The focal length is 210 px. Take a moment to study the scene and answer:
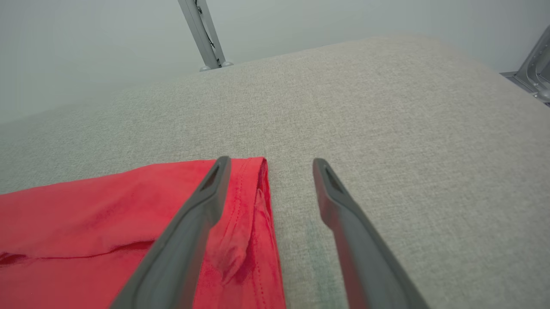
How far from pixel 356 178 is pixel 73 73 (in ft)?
2.767

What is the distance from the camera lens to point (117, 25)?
528 millimetres

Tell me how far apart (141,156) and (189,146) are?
54mm

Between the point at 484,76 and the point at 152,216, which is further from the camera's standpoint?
the point at 484,76

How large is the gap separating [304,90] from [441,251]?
201 mm

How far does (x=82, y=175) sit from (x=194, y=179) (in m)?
0.149

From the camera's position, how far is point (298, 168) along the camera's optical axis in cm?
18.1

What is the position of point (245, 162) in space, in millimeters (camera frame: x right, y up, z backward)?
(-23, -9, -174)

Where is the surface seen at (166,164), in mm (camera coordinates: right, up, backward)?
(-94, -11, -183)

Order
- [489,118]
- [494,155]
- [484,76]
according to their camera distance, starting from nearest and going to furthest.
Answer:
[494,155]
[489,118]
[484,76]

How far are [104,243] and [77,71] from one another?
718 millimetres

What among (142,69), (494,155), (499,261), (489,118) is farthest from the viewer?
(142,69)

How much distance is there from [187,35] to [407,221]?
2.113 ft

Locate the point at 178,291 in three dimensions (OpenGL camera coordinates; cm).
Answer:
(-2.5, -3.7, -5.4)

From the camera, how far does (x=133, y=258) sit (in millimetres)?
145

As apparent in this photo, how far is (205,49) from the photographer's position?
1.958 ft

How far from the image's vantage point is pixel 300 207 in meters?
0.159

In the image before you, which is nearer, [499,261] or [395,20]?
[499,261]

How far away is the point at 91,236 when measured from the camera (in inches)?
6.16

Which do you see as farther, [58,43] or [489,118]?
[58,43]

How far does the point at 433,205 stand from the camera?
0.480ft

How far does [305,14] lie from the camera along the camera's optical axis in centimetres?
54.9

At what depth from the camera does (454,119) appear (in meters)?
0.194
